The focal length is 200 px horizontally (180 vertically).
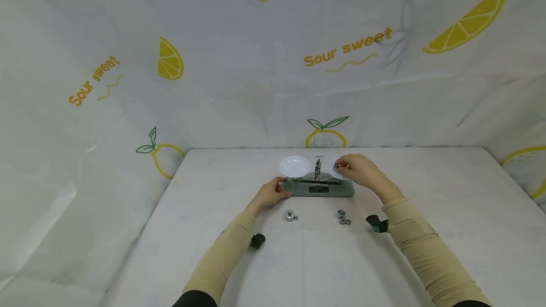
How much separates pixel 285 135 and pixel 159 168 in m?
0.438

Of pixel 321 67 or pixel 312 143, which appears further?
pixel 312 143

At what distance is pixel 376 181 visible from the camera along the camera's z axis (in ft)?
1.343

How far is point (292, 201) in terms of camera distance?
1.859 ft

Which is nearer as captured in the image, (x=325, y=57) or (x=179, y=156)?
(x=325, y=57)

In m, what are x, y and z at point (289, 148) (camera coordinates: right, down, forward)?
(0.080, -0.021, 0.728)

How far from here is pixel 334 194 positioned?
54.9 centimetres

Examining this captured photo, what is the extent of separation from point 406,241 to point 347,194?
0.202 metres

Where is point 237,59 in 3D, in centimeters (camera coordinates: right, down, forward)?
(-7.2, -24.6, 47.0)

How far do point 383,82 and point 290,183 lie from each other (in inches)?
14.44

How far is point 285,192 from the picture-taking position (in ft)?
1.855

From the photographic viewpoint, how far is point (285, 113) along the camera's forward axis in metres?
0.572

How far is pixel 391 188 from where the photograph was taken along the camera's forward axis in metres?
0.398

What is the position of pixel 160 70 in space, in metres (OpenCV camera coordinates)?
(-0.267, -0.231, 0.497)

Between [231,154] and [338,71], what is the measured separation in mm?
475

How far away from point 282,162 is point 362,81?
0.289 m

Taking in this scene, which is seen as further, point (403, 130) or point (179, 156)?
point (179, 156)

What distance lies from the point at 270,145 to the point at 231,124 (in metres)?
0.168

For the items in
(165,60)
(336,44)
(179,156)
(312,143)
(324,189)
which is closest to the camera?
(336,44)

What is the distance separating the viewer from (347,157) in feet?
1.531

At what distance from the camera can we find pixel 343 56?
41.8cm

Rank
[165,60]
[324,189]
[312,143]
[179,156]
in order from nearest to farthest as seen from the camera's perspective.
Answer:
[165,60] < [324,189] < [312,143] < [179,156]

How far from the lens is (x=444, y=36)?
393mm
